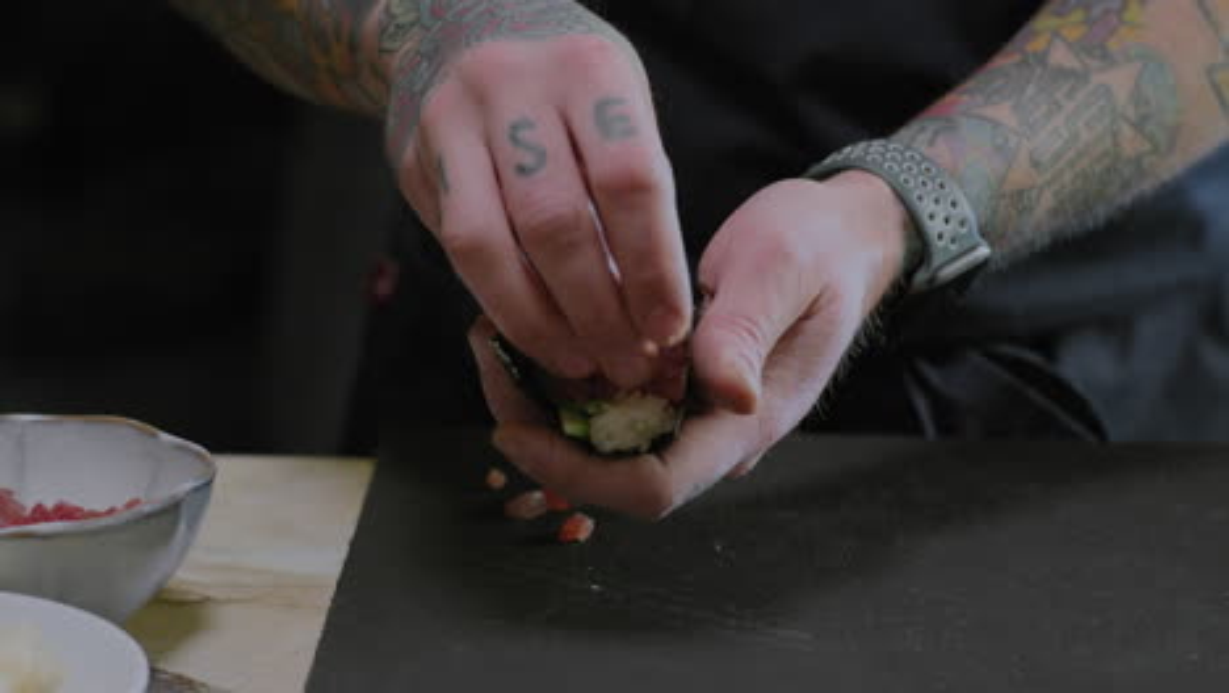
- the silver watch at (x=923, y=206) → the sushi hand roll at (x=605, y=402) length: 178mm
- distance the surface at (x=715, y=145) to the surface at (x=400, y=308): 186mm
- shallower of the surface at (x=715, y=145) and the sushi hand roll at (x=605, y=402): the sushi hand roll at (x=605, y=402)
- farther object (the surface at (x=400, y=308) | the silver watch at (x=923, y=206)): the surface at (x=400, y=308)
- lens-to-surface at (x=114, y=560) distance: 807mm
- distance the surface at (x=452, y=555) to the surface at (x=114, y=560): 153mm
